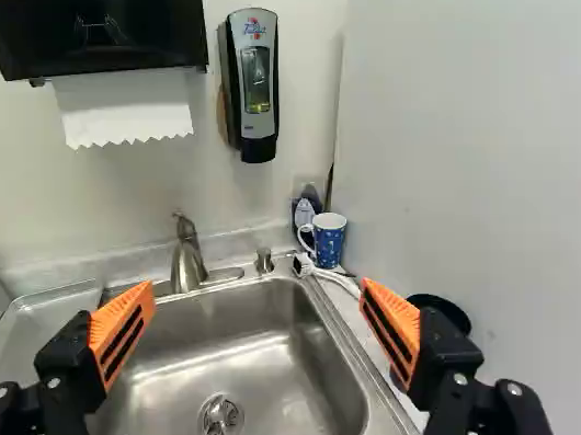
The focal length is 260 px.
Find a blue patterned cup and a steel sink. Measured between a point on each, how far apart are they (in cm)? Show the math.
Blue patterned cup: at (330, 238), depth ≈ 67.6 cm
Steel sink: at (266, 364), depth ≈ 71.7 cm
Offset in the image plane ≈ 38.7 cm
Depth offset = 71.7 − 67.6 = 4.1 cm
Total distance = √(offset in the image plane² + depth offset²) = √(38.7² + 4.1²) = 38.9 cm
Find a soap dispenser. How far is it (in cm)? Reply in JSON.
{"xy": [253, 82], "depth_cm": 53.7}
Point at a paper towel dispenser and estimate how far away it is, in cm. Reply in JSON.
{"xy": [84, 11], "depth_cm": 31.8}
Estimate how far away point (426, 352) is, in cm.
11.2
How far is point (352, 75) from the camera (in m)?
0.567
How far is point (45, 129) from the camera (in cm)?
55.9
